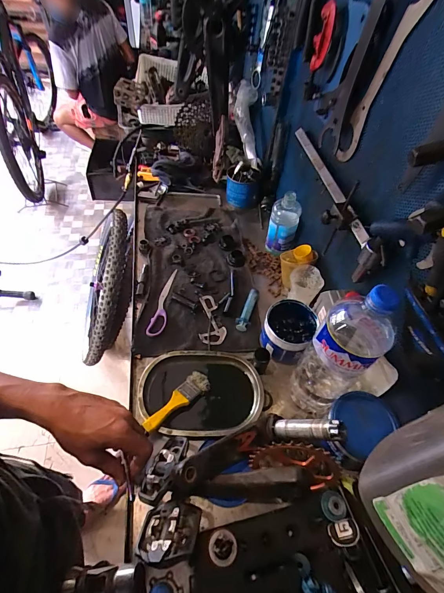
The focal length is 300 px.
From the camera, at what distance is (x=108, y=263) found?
42.53 inches

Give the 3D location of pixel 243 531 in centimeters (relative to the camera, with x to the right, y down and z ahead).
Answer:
(2.9, 32.0, 41.1)

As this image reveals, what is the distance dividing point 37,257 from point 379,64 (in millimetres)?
2052

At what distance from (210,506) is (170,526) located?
84 millimetres

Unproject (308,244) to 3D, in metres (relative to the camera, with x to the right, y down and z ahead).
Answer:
(0.200, -0.120, 0.693)

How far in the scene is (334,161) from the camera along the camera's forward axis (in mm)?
581

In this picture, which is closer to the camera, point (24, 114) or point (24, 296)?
point (24, 296)

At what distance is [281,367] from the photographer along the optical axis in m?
0.628

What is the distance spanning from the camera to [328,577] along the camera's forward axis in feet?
1.311

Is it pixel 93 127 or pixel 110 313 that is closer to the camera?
pixel 110 313

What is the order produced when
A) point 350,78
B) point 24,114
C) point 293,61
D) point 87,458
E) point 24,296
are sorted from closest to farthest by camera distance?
point 87,458 → point 350,78 → point 293,61 → point 24,296 → point 24,114

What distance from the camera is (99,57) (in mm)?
1845

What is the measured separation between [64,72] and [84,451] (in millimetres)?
2327

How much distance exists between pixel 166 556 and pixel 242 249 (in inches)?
24.92

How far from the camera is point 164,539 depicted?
0.396 meters

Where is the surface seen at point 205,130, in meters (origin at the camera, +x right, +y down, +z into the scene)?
(-0.053, -0.536, 0.974)

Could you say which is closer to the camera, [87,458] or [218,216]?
[87,458]

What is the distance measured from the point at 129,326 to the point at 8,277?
71.5 cm

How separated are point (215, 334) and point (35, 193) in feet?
6.515

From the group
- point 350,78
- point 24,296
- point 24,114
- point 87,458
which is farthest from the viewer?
point 24,114

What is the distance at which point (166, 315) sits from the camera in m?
0.665

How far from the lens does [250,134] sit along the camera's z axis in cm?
97.8

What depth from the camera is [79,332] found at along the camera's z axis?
1.554 metres
